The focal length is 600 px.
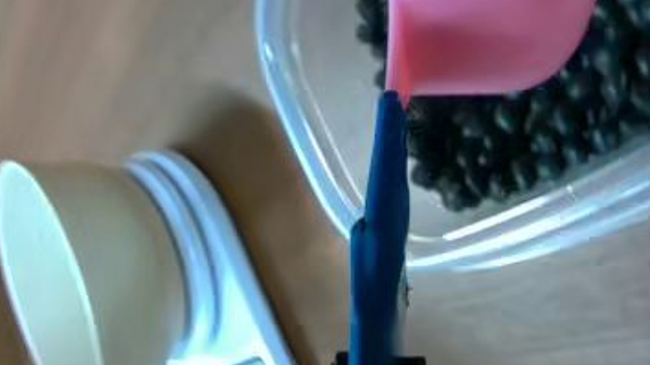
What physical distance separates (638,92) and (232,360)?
308 millimetres

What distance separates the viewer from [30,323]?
1.440 feet

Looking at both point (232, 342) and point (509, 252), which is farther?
point (232, 342)

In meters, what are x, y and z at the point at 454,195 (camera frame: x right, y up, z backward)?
(0.042, -0.004, -0.188)

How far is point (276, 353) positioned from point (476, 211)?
206mm

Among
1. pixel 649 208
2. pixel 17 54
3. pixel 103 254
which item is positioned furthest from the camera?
pixel 17 54

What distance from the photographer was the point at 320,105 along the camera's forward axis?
19.9 cm

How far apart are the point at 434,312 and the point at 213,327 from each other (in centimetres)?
16.5

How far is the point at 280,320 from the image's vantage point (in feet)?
1.226

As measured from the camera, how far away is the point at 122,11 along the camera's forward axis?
1.455 ft

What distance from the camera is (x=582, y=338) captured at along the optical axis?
215 millimetres

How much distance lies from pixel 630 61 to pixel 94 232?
274mm

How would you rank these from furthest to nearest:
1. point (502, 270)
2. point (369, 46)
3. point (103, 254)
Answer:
1. point (103, 254)
2. point (502, 270)
3. point (369, 46)

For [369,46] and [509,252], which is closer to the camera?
[509,252]

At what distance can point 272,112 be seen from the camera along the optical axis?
1.087 ft

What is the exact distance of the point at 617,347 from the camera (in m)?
0.205

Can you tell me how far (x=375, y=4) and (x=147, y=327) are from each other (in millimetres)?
228

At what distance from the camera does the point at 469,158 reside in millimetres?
185

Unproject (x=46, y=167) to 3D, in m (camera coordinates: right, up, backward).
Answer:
(-0.155, 0.008, -0.348)

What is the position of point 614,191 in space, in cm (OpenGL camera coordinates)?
(6.3, -0.2, -12.4)

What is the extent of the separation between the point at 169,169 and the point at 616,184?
308 mm

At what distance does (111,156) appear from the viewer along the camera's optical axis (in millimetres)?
523

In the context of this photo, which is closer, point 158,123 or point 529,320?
point 529,320
